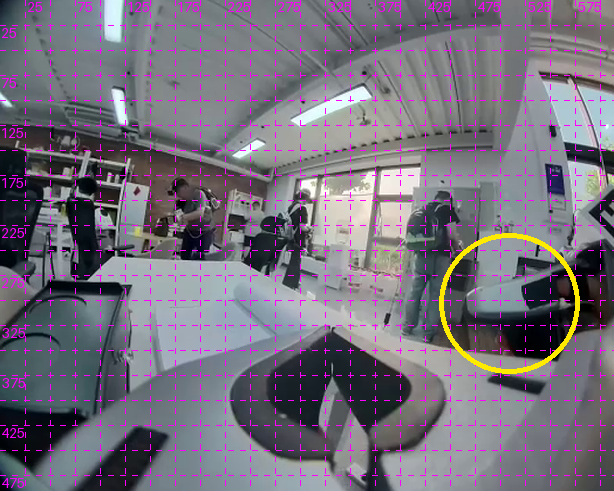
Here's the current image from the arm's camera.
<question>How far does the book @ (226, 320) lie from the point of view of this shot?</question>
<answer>~31 cm.</answer>
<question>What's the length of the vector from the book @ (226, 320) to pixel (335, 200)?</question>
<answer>~396 cm.</answer>
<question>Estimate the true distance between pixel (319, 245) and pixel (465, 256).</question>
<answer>~306 cm.</answer>
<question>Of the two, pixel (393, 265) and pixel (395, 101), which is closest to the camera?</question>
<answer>Pixel (395, 101).</answer>
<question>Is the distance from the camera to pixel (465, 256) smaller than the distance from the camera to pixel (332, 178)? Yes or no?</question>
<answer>Yes.</answer>
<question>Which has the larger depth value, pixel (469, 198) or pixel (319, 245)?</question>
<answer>Pixel (319, 245).</answer>
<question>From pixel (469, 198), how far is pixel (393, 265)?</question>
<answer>~177 cm.</answer>
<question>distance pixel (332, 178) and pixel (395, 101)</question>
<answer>~246 cm.</answer>
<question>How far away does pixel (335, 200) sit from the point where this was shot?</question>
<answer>~401 cm.</answer>
